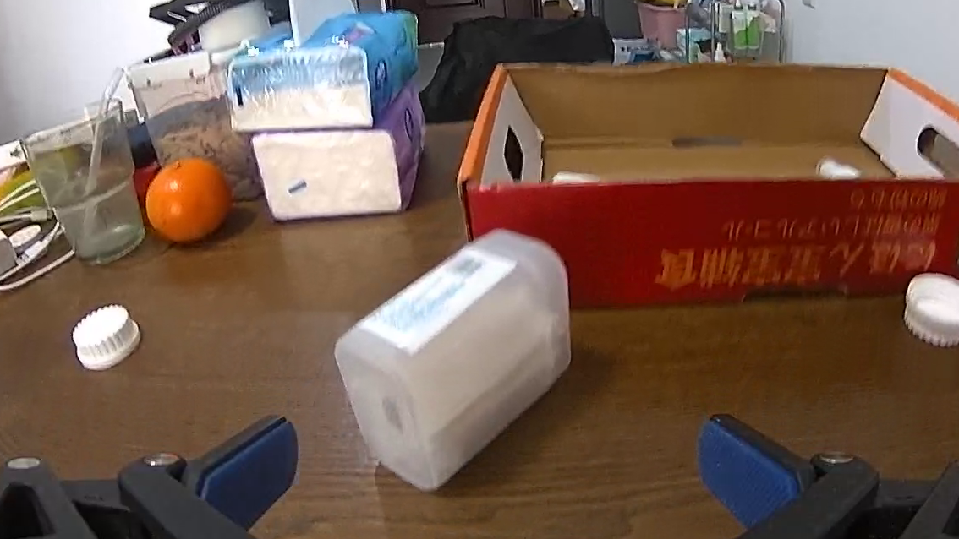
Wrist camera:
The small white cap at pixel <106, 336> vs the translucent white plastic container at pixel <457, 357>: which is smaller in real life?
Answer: The small white cap
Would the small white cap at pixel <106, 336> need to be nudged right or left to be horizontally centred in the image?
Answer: Right
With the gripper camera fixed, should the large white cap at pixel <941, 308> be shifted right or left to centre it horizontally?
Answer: Left
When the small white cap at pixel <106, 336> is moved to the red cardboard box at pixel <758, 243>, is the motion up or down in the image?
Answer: Up
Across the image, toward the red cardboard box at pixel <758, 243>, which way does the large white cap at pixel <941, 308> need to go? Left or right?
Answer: Left
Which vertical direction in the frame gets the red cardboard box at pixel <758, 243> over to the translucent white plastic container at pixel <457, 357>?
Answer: Down
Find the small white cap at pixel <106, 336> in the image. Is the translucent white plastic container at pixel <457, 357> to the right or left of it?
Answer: Right
